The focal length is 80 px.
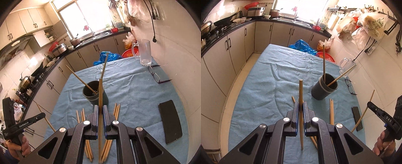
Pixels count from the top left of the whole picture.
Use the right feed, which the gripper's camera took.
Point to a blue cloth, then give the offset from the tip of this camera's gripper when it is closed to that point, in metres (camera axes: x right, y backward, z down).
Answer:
(264,91), offset (-0.144, -0.147, -0.008)

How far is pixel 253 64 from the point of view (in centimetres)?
124.4

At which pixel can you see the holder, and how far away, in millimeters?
[323, 89], 281 millimeters

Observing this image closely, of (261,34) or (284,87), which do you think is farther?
(261,34)

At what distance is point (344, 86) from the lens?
491mm

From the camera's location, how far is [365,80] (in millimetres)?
522

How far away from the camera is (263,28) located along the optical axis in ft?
3.311

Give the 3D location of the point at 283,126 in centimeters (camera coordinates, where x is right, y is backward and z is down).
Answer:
(-1.7, -6.6, 4.1)

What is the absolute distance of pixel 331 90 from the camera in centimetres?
27.2

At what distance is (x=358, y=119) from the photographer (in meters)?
0.340

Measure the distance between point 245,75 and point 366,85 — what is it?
161.2 centimetres

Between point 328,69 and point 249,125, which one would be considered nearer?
point 249,125

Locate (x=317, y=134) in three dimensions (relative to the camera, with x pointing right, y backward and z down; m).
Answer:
(0.016, -0.062, 0.048)

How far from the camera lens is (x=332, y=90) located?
0.898ft

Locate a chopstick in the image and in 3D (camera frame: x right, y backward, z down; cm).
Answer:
[300,91], at (0.0, -11.5, 1.0)

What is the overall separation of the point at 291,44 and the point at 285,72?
119.8cm

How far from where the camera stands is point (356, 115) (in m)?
0.355

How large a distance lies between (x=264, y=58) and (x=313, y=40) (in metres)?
1.204

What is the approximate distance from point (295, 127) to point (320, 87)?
0.782 feet

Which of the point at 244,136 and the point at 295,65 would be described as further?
the point at 295,65
